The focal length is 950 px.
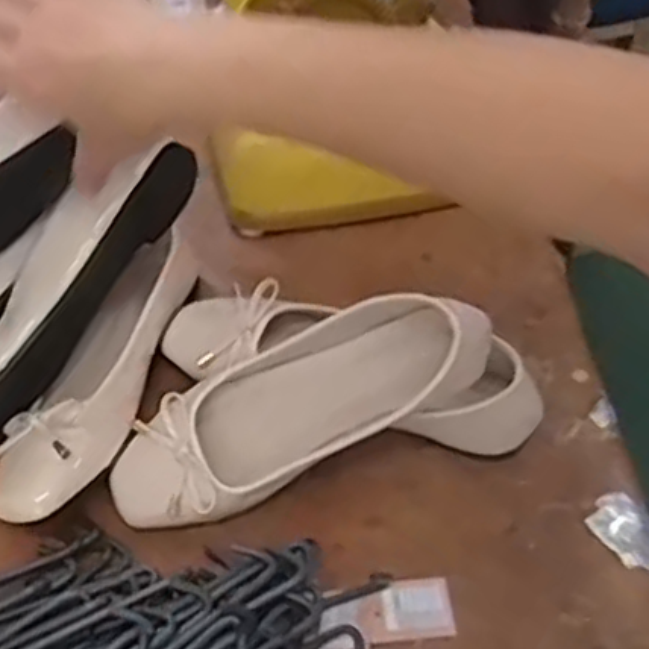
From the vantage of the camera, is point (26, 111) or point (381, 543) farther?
point (381, 543)

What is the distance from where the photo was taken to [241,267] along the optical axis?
73.9cm

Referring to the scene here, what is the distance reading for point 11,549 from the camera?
569 millimetres

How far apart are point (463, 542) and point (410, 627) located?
0.222 ft

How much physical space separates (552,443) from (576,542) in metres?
0.069

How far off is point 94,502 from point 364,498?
16.9cm

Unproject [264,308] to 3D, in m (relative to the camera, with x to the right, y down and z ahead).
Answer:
(-0.040, -0.010, 0.633)

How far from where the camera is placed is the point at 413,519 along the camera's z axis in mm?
582

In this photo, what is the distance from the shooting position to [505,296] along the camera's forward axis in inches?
27.58

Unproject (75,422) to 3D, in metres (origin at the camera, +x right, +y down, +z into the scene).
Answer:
(-0.147, 0.058, 0.552)

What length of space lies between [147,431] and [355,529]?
14.1 cm

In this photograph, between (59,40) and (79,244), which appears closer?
(59,40)

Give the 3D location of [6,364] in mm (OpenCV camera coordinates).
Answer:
(-187, 24, 553)

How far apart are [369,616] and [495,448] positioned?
0.134 meters

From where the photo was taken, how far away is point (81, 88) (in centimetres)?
46.4

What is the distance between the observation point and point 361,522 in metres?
0.581

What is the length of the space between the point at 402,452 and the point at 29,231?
0.872ft

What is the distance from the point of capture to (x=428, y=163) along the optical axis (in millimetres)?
389

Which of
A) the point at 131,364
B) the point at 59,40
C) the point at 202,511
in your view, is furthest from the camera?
the point at 131,364

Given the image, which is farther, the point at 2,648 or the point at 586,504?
the point at 586,504

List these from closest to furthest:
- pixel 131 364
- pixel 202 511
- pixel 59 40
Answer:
pixel 59 40 → pixel 202 511 → pixel 131 364

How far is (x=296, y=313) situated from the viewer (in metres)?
0.650

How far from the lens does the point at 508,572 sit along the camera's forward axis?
556 millimetres
